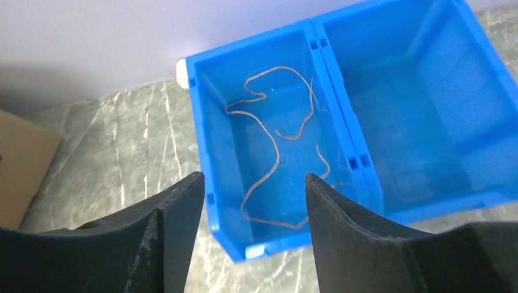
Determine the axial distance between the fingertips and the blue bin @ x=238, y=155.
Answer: It's 154 millimeters.
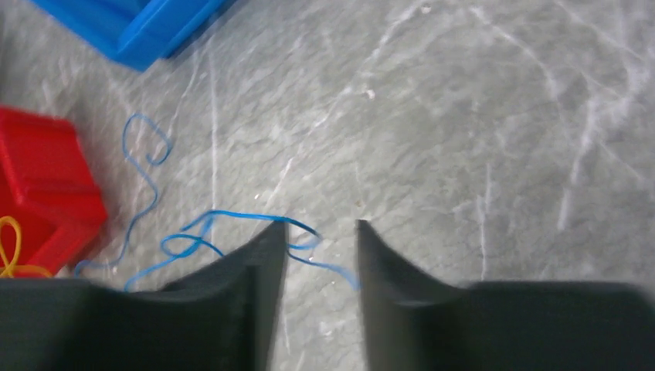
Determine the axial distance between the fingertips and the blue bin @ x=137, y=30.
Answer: It's 206 millimeters.
